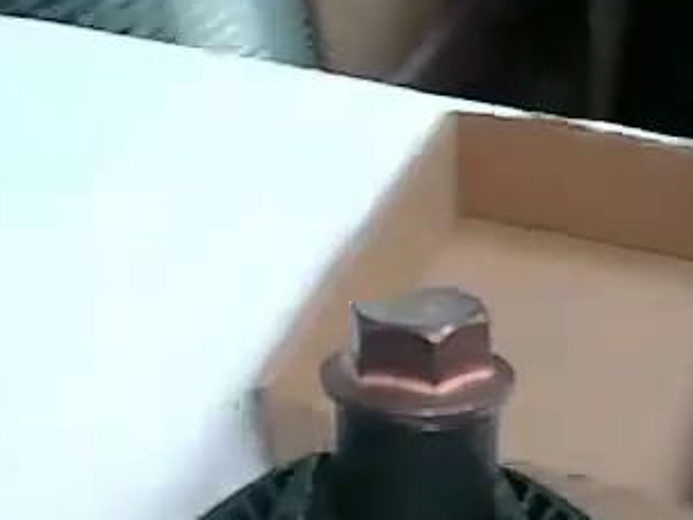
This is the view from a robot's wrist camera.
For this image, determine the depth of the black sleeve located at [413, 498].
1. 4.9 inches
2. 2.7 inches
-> 1
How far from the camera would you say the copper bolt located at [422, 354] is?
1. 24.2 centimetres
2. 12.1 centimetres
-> 2
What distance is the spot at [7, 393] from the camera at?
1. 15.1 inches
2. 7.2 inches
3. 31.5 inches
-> 1
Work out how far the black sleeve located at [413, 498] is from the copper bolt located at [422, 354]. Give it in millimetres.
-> 19 millimetres
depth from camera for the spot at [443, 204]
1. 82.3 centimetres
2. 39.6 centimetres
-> 2
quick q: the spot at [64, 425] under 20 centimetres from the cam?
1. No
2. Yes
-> 1
